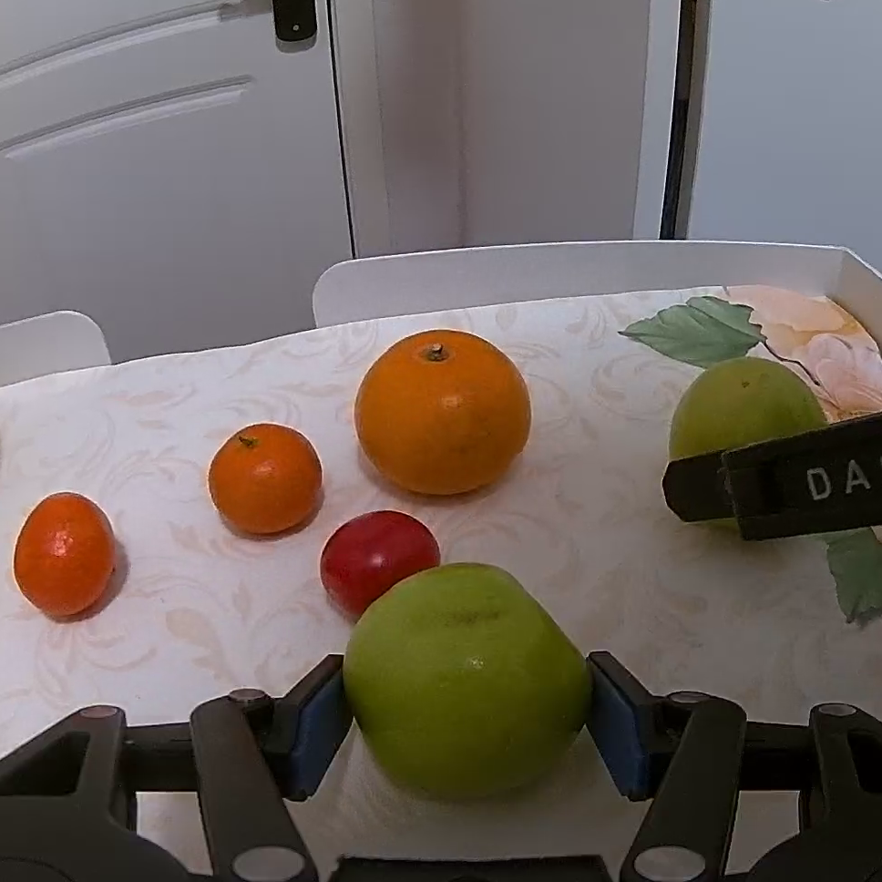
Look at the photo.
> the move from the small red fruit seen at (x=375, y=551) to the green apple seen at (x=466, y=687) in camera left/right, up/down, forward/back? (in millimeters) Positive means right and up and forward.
(25, -21, -62)
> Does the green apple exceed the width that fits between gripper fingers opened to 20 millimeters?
yes
